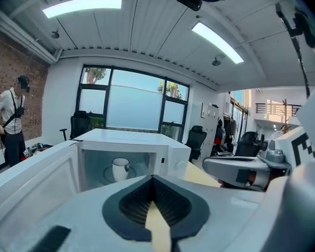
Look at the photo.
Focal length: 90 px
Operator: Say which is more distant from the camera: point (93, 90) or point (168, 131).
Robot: point (168, 131)
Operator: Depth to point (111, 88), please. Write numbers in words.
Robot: two hundred twenty-six centimetres
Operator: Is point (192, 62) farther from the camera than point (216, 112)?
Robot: no
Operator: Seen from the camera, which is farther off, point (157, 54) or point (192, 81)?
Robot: point (192, 81)
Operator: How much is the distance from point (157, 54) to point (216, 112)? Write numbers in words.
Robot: two hundred forty-seven centimetres
